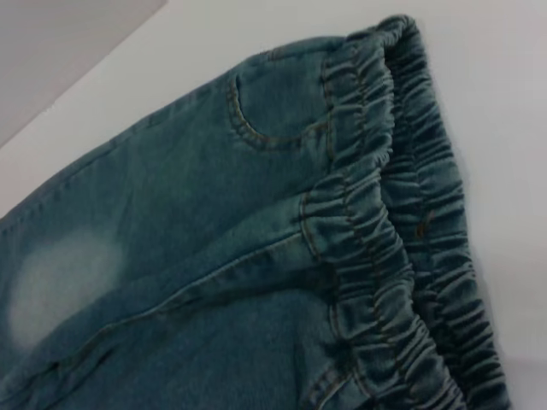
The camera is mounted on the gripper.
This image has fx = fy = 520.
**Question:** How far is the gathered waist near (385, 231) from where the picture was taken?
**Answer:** 24.7 centimeters.

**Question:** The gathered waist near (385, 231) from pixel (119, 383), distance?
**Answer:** 21.2 centimeters.

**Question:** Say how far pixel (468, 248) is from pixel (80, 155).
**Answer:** 38.8 centimeters.

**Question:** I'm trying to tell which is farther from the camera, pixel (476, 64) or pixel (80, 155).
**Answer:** Pixel (80, 155).

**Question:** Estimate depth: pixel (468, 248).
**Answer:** 24.0 centimeters.

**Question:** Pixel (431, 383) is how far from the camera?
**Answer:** 22.4 centimeters.

